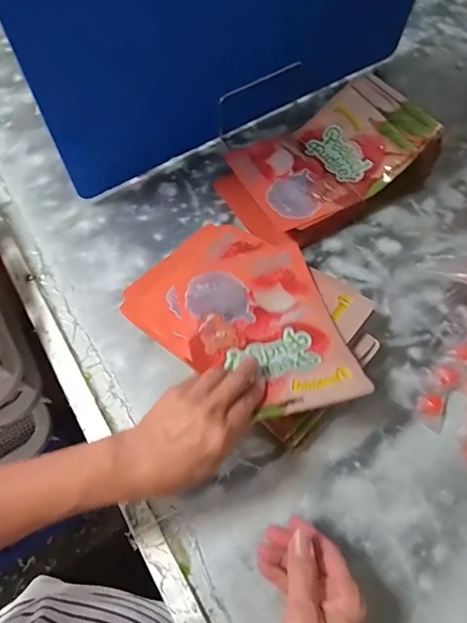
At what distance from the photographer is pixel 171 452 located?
0.33 metres

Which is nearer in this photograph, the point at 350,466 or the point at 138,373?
the point at 350,466

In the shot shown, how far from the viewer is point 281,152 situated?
1.946 feet

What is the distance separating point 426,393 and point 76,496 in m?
0.36

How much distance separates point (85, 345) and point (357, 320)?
0.31 meters

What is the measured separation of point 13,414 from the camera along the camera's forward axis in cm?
56.3

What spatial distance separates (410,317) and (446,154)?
30.0cm

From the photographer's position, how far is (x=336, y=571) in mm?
339

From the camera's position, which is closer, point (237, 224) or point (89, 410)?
point (89, 410)

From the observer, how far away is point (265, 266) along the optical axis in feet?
1.68

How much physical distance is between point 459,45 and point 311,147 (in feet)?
1.40

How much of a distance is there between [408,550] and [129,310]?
0.38 metres

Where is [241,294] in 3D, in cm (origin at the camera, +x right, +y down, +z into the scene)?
(1.0, -1.9, 49.2)

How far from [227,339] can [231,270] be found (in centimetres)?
9.7

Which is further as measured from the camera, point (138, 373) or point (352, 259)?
point (352, 259)

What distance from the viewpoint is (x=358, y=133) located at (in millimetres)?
586

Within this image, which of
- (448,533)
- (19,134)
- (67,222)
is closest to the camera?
(448,533)

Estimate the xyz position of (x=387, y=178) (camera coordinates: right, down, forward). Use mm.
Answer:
(201, -173, 558)

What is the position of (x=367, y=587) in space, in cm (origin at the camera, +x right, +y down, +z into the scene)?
(12.3, 25.2, 39.1)

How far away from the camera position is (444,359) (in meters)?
0.48

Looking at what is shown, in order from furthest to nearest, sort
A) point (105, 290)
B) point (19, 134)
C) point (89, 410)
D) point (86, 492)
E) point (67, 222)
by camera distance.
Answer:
1. point (19, 134)
2. point (67, 222)
3. point (105, 290)
4. point (89, 410)
5. point (86, 492)

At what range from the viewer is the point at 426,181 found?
0.62m

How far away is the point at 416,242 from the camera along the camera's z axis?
0.56 m
